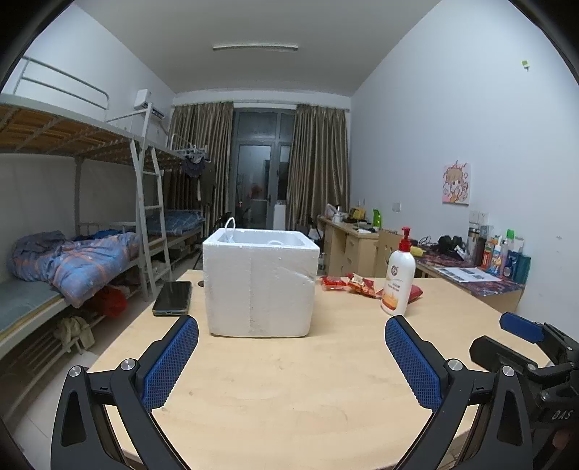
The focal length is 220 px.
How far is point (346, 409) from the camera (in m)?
0.213
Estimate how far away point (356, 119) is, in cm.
324.2
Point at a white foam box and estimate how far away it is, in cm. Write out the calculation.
Location: (260, 282)
Endpoints: (202, 276), (314, 286)
Size in the image = sqrt((314 - 202)^2 + (286 - 276)^2) = 112 px
Physical size ≈ 17.5 cm
Depth = focal length * physical size / size in the image = 220 * 17.5 / 112 = 34.4 cm
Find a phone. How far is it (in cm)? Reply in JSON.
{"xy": [173, 298], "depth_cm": 43.4}
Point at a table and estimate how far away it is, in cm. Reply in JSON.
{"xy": [290, 391], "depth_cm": 24.5}
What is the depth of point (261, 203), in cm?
389.7
